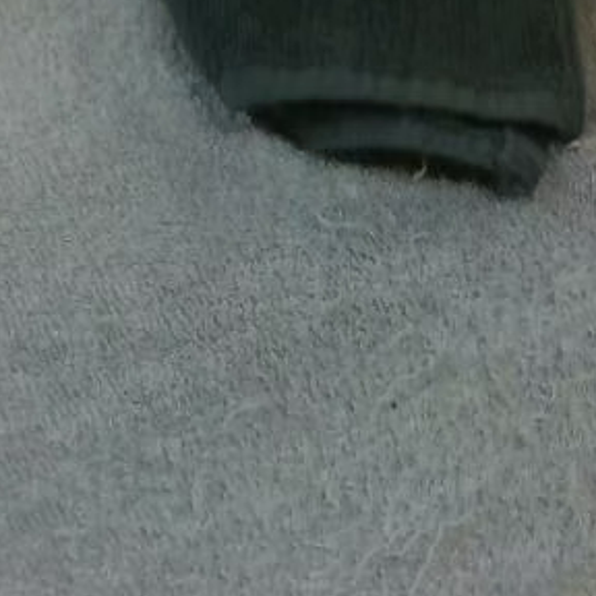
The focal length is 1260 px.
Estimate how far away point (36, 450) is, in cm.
34.7
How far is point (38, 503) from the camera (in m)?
0.342
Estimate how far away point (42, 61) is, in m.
0.392
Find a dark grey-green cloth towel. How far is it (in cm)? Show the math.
Position in the image: (408, 48)
Endpoints: (199, 63), (578, 63)
Size in the image = 578 - 199 = 379 px
True size ≈ 12.1 cm
Distance from the camera = focal length × true size / size in the image = 1260 × 12.1 / 379 = 40.2 cm
